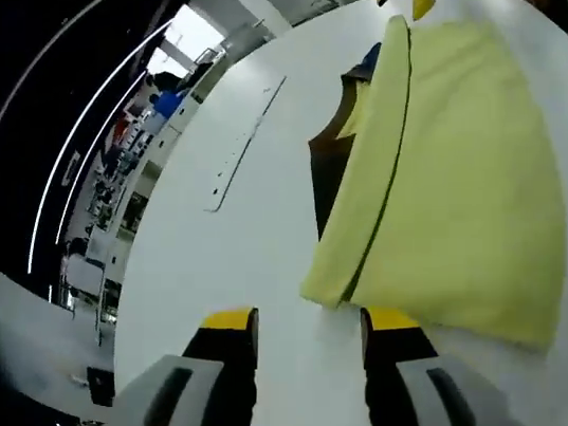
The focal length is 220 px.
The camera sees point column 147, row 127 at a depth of 90 inches.
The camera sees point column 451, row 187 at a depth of 5 inches.
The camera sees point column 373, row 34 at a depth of 10 inches.
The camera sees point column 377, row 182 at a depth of 6 inches.
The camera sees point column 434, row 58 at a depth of 6 inches.
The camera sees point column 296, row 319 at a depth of 6 inches.
